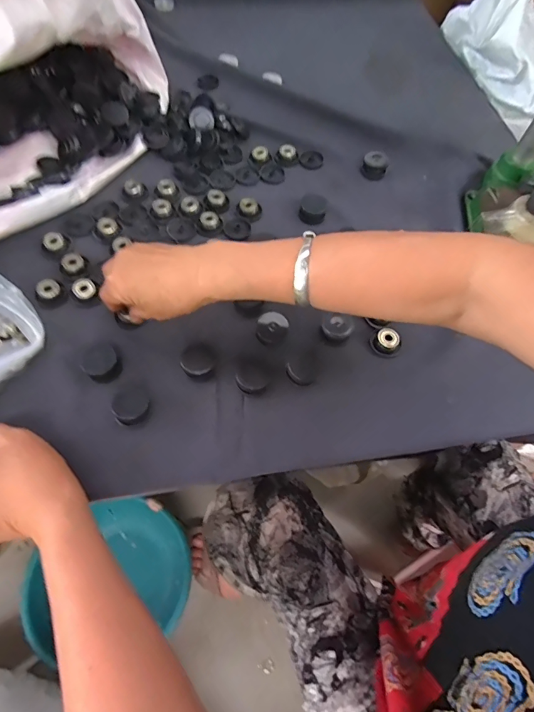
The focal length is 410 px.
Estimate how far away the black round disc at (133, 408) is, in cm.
37.6
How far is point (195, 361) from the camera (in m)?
0.406
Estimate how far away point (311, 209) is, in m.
0.490
